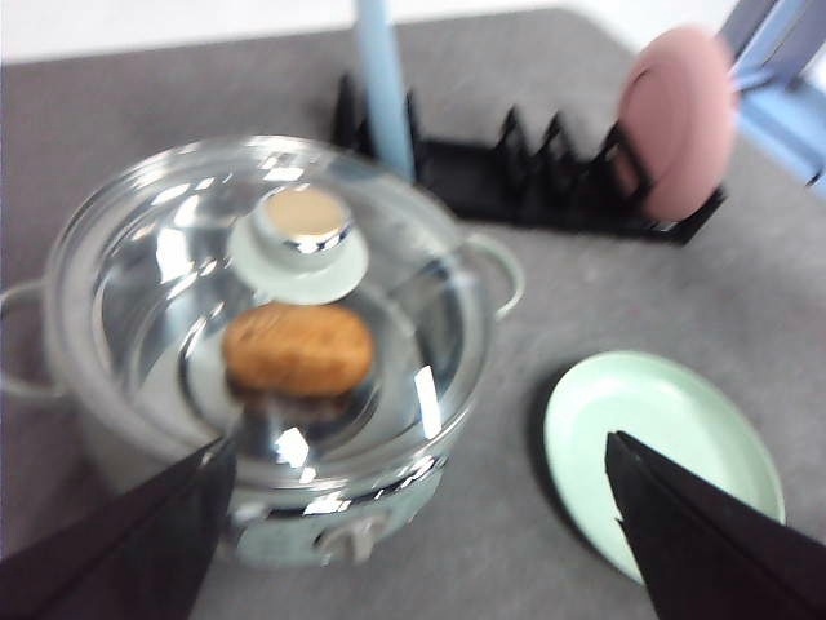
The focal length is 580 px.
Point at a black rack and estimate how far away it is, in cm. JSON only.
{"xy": [551, 187], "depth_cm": 65.4}
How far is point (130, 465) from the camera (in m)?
0.28
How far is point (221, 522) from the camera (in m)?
0.12
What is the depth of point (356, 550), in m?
0.30
